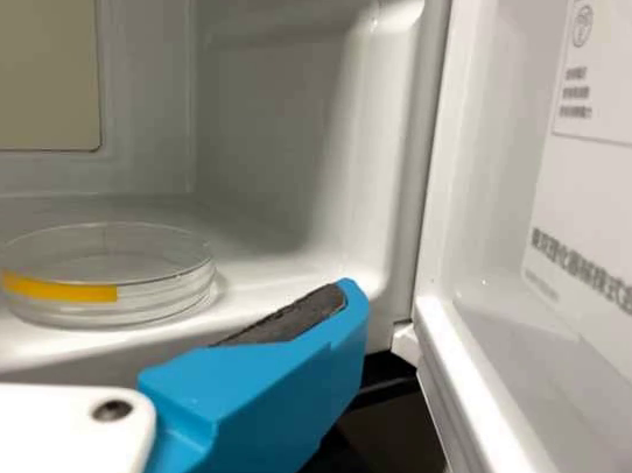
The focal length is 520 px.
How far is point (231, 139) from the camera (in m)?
0.389
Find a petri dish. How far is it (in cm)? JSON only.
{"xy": [149, 287], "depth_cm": 19.8}
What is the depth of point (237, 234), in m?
0.331
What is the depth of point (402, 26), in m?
0.232
